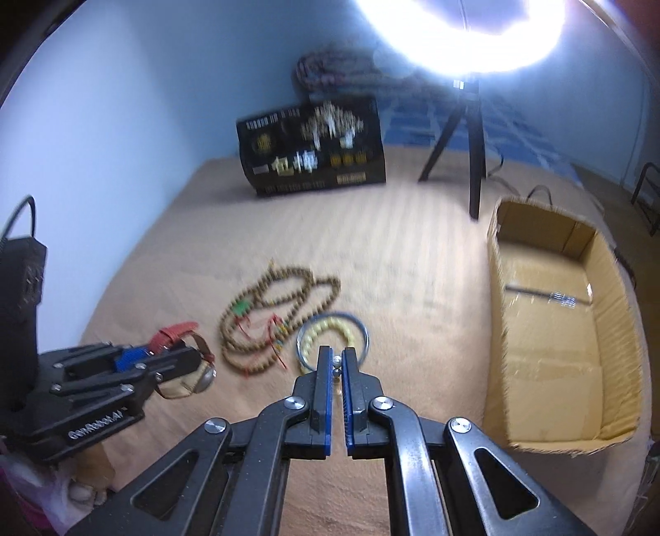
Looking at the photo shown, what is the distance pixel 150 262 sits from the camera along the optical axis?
1.313ft

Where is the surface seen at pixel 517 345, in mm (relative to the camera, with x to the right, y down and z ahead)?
(181, 58, 195)

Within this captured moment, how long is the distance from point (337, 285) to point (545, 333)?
240 mm

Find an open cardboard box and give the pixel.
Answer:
(557, 330)

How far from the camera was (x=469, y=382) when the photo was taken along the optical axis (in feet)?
0.635

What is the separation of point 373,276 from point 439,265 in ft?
0.258

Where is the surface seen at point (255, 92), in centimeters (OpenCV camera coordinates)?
(-28.1, -71.0, 69.5)

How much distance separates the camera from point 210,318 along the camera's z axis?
0.293m

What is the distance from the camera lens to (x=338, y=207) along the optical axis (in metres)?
0.376

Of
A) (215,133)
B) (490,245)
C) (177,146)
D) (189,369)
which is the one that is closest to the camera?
(189,369)

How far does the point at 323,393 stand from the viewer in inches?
3.39

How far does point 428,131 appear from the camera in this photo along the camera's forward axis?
0.553 m

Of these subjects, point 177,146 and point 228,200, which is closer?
point 228,200

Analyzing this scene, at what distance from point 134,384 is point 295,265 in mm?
241

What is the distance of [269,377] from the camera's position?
0.235 meters

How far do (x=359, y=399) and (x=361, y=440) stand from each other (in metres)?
0.018

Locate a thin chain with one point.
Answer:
[337, 367]

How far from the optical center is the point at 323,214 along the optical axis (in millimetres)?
372

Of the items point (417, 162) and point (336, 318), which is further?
point (417, 162)
